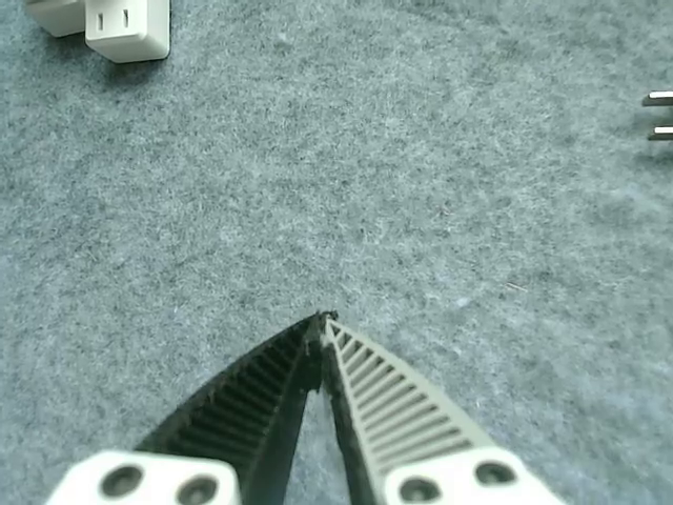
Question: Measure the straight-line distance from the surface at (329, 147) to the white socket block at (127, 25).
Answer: 3.8 inches

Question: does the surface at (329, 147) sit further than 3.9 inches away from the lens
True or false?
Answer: true

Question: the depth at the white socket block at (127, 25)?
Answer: 7.6 inches

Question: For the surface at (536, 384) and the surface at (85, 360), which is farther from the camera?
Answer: the surface at (85, 360)

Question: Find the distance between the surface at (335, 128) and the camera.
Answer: 7.3 inches

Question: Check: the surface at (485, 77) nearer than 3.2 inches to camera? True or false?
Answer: false

